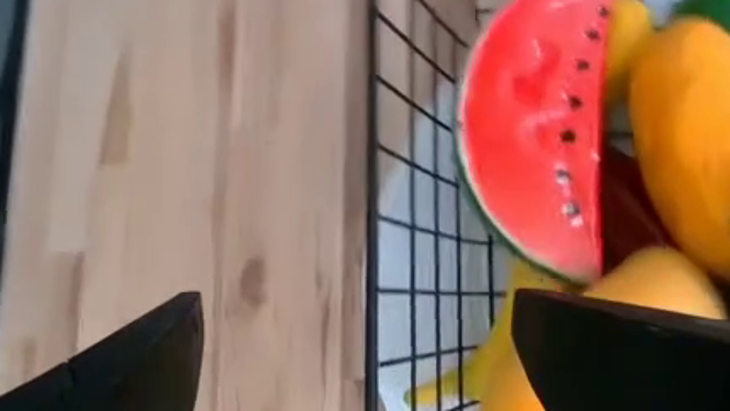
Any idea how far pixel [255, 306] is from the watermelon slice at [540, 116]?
My estimate is 21.2 cm.
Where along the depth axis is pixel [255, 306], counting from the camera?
Pixel [255, 306] sits about 35.8 cm away.
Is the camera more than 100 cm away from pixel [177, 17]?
No
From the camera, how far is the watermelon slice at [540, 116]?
Maybe 25.2 cm.
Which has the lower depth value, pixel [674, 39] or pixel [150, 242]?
Pixel [674, 39] is nearer the lens.
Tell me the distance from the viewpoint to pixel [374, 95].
I'd say 21.8 cm.
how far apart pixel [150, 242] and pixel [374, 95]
roughly 24.9 cm
